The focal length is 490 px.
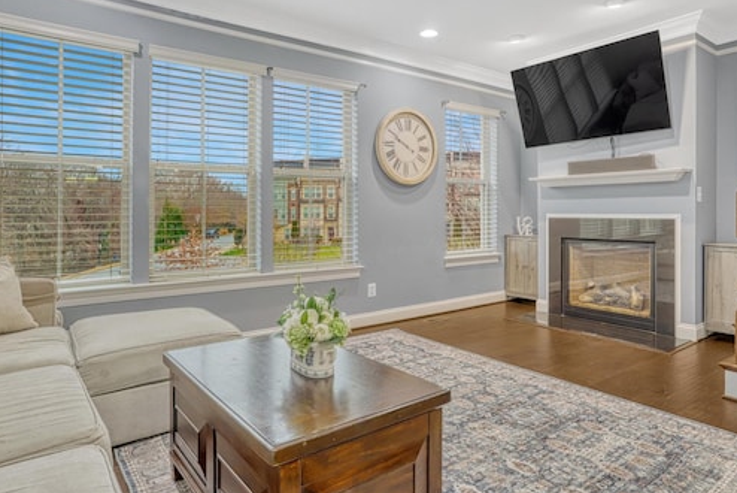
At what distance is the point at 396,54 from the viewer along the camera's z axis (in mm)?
4776

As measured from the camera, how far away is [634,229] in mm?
4376

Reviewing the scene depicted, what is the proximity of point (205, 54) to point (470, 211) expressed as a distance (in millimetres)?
3220

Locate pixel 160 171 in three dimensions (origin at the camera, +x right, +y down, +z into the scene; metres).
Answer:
(-1.52, -0.56, 3.70)

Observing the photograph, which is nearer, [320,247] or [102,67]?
[102,67]

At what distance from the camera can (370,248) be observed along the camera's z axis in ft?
15.5

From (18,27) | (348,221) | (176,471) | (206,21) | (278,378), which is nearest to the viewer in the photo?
(278,378)

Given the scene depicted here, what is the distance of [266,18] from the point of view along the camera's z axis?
4002 mm

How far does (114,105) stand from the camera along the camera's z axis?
3499mm

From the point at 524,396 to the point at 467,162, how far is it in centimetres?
324

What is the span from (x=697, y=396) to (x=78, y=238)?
4086mm

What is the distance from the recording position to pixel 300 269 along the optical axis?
171 inches

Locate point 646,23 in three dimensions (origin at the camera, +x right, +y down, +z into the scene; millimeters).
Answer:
(2448, -1962, 4099)

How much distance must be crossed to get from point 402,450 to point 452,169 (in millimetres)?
4248

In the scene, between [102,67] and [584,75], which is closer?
[102,67]

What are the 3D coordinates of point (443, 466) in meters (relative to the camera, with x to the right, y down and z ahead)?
(0.33, 0.96, 2.16)

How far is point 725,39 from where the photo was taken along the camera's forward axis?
163 inches

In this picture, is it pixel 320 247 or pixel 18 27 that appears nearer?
pixel 18 27

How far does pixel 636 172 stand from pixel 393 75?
2.45 m

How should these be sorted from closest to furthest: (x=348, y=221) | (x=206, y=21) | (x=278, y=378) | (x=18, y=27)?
1. (x=278, y=378)
2. (x=18, y=27)
3. (x=206, y=21)
4. (x=348, y=221)

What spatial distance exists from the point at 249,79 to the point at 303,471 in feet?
11.3

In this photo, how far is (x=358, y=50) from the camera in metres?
4.54

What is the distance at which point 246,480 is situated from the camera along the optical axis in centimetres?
146
